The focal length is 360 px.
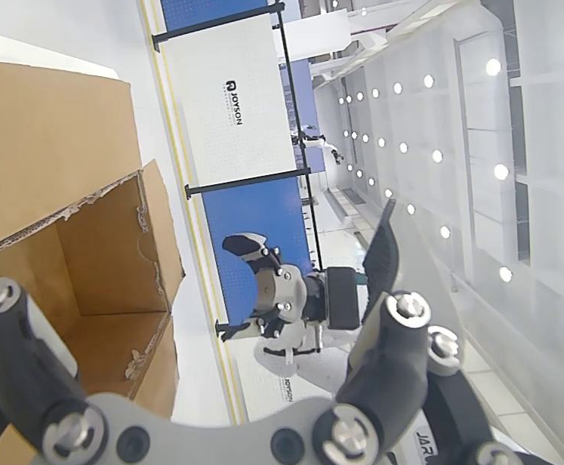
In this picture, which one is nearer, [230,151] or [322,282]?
[322,282]

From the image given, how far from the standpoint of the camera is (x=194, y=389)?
10.009 feet

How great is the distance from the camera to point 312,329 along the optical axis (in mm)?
516

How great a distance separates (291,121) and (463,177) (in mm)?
3859

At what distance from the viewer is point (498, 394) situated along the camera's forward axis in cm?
563.4

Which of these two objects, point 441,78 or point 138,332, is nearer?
point 138,332

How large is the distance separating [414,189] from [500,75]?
2.691 metres

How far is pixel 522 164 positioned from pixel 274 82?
3.838 m

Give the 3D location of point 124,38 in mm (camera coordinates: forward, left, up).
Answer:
(2284, 1101, 1374)

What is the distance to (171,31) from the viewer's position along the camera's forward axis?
9.389 ft

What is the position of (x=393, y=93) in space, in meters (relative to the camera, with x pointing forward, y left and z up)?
(7.221, -2.171, 2.703)

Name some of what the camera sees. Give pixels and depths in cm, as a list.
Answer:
- box [44,139]: 24.7 cm

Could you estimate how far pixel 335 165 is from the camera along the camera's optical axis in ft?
25.016

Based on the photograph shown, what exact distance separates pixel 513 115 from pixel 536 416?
3.880m

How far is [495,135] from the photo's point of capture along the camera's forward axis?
5.330 metres

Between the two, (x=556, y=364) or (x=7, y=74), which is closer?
(x=7, y=74)

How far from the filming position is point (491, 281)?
6.083m

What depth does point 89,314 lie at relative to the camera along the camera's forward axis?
1.810 ft
